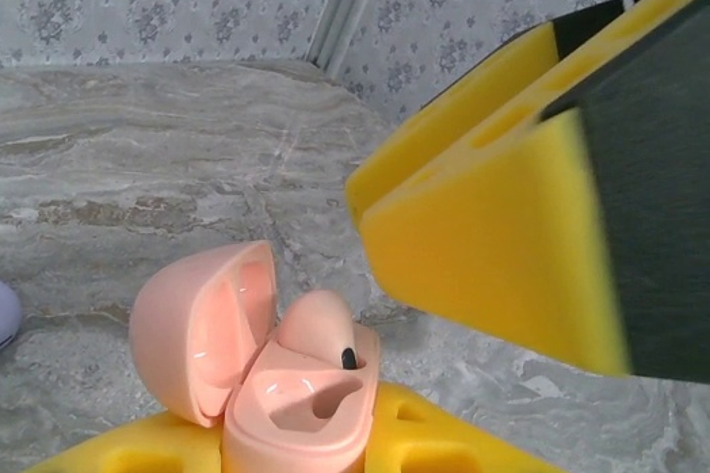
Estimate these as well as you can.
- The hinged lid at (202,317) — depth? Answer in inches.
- Approximately 2.9 inches
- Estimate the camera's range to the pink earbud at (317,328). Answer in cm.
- Approximately 8.8 centimetres
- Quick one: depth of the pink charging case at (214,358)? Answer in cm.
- Approximately 7.7 centimetres
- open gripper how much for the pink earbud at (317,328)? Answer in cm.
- Approximately 1.2 centimetres
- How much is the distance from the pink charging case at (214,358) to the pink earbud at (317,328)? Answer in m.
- Approximately 0.019 metres
